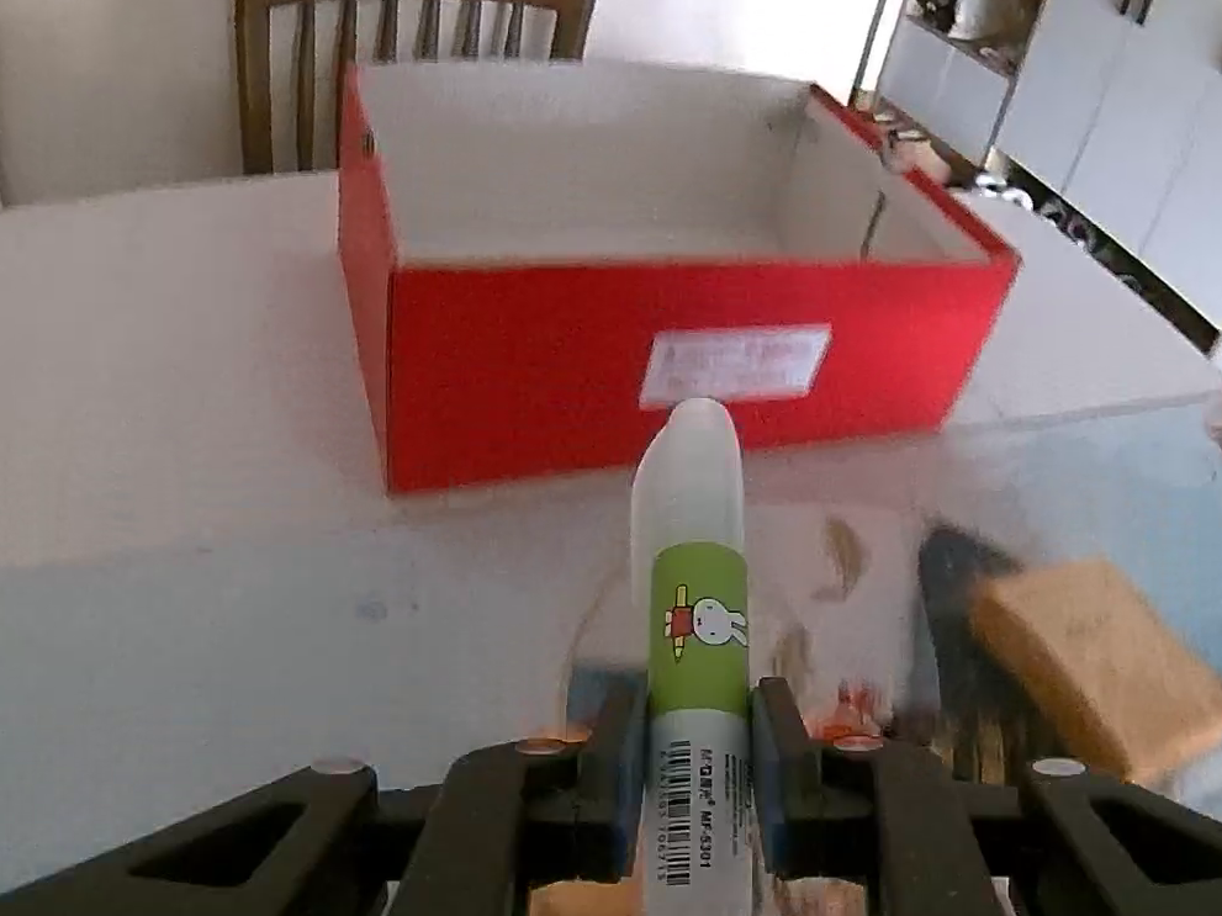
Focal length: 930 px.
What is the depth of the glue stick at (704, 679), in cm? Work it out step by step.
True size ≈ 1.5 cm
Endpoints: (649, 681), (748, 678)
Size in the image = sqrt((748 - 649)^2 + (681 - 678)^2) = 99 px
Depth = focal length * true size / size in the image = 930 * 1.5 / 99 = 14.1 cm
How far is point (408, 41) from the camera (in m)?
1.061
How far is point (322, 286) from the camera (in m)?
0.450
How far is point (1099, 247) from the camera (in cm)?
245.9
